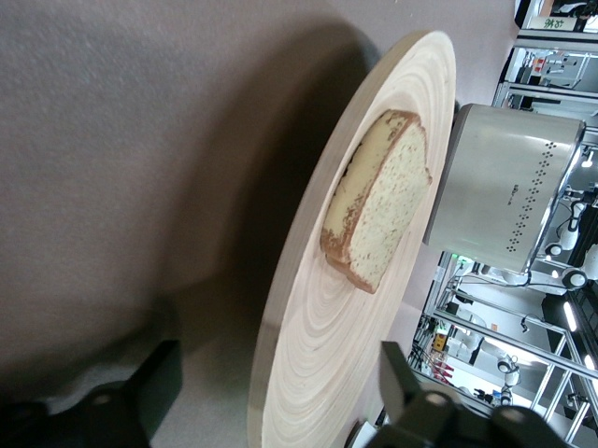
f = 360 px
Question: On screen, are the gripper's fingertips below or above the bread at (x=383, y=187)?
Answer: Below.

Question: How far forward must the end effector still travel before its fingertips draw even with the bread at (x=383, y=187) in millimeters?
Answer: 6mm.

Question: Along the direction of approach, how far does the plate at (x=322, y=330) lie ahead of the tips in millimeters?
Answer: 58mm.

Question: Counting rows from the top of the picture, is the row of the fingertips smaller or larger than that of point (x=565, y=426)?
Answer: Smaller.

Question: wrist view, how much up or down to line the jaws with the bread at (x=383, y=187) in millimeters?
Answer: 80mm up.

